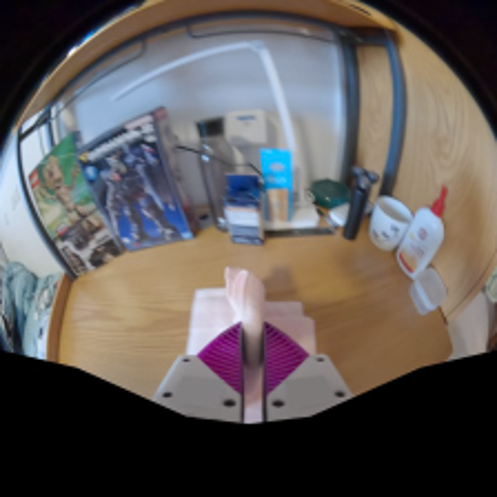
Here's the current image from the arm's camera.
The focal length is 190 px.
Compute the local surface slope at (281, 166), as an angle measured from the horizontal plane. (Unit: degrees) 89
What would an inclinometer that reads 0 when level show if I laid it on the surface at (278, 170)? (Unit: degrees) 89
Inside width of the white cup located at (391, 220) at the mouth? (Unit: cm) 8.8
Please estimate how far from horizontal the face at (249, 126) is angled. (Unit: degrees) 90
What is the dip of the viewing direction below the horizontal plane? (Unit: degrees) 46
